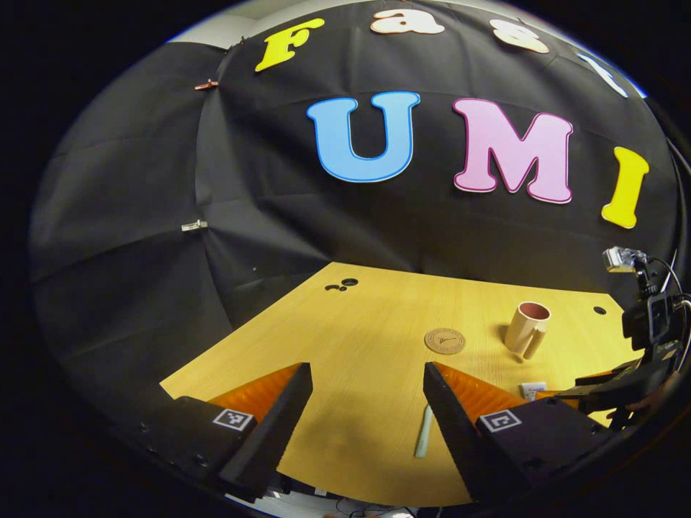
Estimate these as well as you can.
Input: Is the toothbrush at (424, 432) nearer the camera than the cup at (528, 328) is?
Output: Yes
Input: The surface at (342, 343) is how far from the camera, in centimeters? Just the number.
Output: 44.3
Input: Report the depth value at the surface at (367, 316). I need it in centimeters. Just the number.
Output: 53.6
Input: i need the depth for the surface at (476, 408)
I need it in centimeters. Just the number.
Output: 7.5
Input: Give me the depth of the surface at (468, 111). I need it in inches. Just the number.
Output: 16.5
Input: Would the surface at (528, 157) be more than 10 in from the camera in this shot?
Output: Yes
